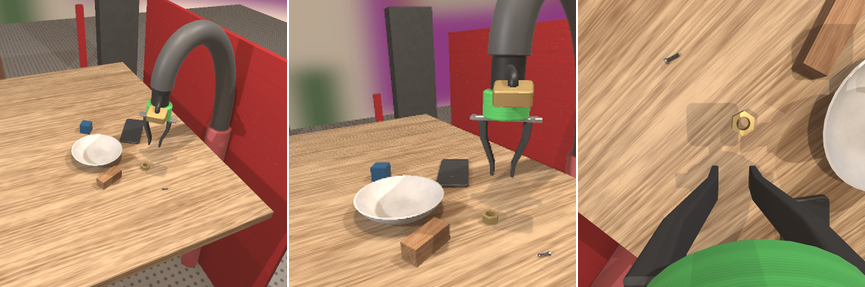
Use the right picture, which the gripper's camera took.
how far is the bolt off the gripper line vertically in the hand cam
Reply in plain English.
111mm up.
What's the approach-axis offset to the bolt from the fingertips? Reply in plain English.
Approximately 68mm.
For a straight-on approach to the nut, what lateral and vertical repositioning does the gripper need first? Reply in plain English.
Approximately 21mm to the right and 33mm up.
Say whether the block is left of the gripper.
No.
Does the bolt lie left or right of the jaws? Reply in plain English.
Left, no doubt.
